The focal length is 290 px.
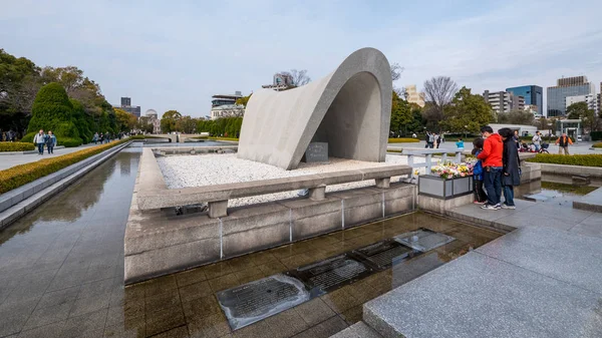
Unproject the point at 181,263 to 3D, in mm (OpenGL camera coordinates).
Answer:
(-1586, -1247, -3895)

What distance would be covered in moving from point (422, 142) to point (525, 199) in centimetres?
3529

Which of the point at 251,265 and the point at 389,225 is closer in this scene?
the point at 251,265

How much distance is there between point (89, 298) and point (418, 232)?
15.9 feet

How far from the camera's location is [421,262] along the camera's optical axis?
3990mm

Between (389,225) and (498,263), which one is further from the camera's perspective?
(389,225)

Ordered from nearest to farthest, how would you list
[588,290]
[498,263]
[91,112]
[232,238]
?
[588,290] < [498,263] < [232,238] < [91,112]

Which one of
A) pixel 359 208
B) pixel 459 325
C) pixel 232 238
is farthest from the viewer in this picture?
pixel 359 208

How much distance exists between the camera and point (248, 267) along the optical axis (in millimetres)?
3975

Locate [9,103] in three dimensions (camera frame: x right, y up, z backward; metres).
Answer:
(-31.70, 7.09, -32.03)

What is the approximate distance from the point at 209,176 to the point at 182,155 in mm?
11164

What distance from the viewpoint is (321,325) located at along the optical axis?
108 inches

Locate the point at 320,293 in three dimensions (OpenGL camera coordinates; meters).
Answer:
(0.22, -1.38, -3.26)

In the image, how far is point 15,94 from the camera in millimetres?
31344

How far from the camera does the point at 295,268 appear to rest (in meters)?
3.92

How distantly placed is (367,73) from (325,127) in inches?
191

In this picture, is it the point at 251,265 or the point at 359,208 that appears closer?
the point at 251,265

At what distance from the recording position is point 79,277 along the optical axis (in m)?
3.76

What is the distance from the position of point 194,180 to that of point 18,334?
22.4 feet

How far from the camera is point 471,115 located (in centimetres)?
4597

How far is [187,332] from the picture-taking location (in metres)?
2.68

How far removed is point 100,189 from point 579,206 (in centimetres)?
1304

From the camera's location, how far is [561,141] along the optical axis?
16.7m
